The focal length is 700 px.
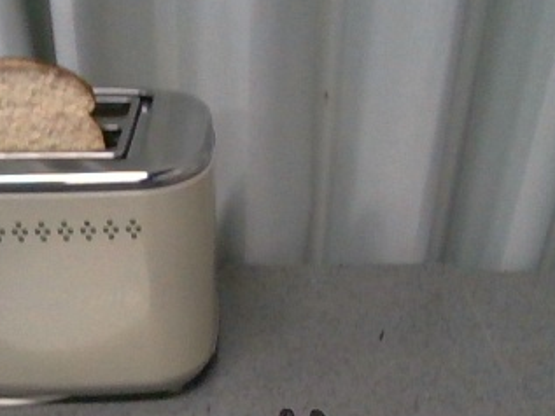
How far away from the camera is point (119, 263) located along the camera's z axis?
1.375 feet

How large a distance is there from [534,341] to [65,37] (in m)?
0.45

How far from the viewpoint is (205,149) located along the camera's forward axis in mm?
435

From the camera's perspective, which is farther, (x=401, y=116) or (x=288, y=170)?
(x=288, y=170)

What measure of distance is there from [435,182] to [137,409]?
1.090 feet

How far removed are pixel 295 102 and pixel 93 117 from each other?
0.24 metres

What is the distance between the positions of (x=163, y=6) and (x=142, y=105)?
0.15 m

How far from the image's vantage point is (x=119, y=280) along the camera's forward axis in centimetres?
42.6

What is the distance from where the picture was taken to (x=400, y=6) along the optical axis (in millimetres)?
571

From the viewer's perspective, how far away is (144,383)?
470 millimetres

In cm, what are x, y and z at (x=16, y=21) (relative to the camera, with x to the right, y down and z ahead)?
(-20.9, -14.9, 55.8)

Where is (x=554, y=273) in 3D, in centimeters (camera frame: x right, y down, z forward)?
(25.8, 6.3, 66.8)

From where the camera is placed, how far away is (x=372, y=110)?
0.62m

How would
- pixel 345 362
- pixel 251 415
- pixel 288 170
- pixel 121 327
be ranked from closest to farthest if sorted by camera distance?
pixel 121 327
pixel 251 415
pixel 345 362
pixel 288 170

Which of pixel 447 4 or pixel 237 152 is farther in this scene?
pixel 237 152

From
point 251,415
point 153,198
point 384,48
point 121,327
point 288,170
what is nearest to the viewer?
point 153,198

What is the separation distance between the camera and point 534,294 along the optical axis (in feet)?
2.08

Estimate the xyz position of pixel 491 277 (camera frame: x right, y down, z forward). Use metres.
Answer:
(0.197, 0.065, 0.658)

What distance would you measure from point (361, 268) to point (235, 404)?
0.734 ft

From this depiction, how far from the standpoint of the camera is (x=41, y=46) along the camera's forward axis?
1.964 ft

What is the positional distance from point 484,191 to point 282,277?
0.695 feet

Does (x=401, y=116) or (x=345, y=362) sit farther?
(x=401, y=116)

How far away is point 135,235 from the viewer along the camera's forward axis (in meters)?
0.41
